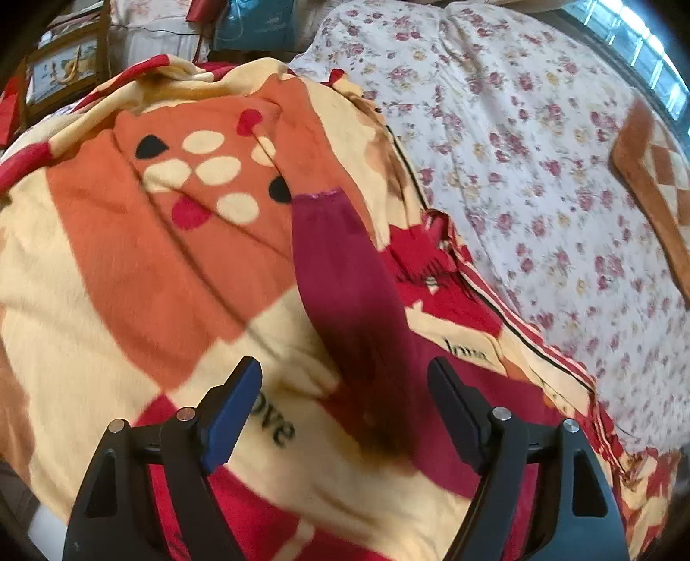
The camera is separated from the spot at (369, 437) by 17.8 centimetres.
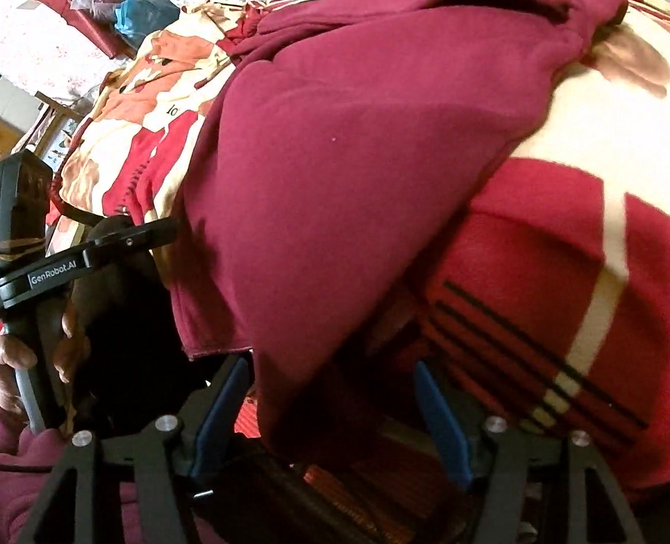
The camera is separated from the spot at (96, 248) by 14.3 centimetres.
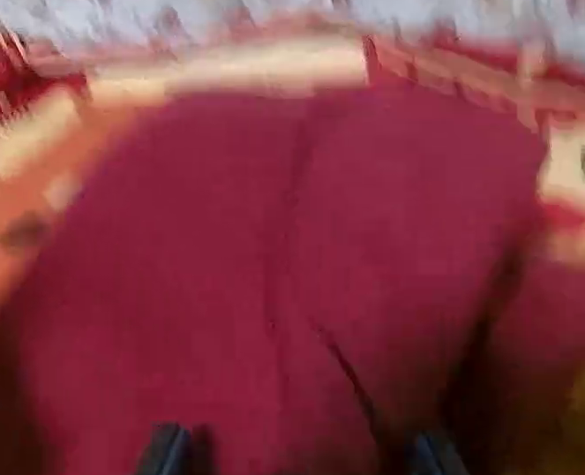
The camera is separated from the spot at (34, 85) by 53.2 centimetres.
